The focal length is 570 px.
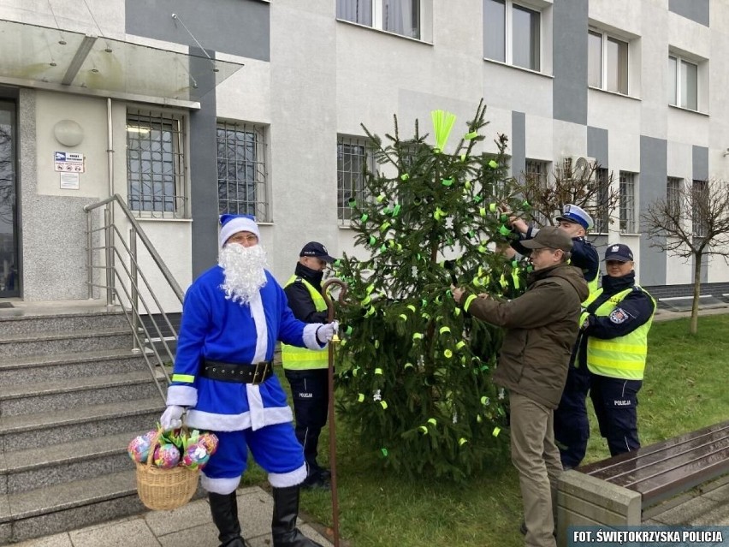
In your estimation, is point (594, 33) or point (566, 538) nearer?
point (566, 538)

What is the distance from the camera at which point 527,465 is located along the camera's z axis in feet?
11.0

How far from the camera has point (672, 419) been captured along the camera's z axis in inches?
246

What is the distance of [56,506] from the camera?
3.59m

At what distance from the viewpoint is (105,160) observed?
7.03m

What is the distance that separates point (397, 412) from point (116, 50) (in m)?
4.66

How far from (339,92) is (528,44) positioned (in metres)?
5.52

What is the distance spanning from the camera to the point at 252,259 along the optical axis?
316cm

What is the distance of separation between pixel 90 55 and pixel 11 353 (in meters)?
3.20

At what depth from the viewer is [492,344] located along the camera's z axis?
4266mm

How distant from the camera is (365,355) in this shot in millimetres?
4145

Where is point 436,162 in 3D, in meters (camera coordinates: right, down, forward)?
(0.52, -0.81, 4.16)

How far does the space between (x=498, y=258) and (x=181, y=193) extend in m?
5.20

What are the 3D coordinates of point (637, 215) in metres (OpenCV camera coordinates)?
(6.78, -1.44, 14.22)

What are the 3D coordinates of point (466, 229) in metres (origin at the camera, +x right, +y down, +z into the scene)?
(0.76, -0.32, 4.24)

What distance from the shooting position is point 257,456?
322 cm

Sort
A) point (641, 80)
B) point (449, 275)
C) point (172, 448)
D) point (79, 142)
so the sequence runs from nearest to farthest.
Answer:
point (172, 448) → point (449, 275) → point (79, 142) → point (641, 80)

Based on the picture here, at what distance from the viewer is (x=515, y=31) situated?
12.1 metres

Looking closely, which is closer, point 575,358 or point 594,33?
point 575,358

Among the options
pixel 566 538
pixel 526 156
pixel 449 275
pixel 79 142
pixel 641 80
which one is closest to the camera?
pixel 566 538

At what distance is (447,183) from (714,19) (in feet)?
54.2

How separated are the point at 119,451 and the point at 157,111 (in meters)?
4.97
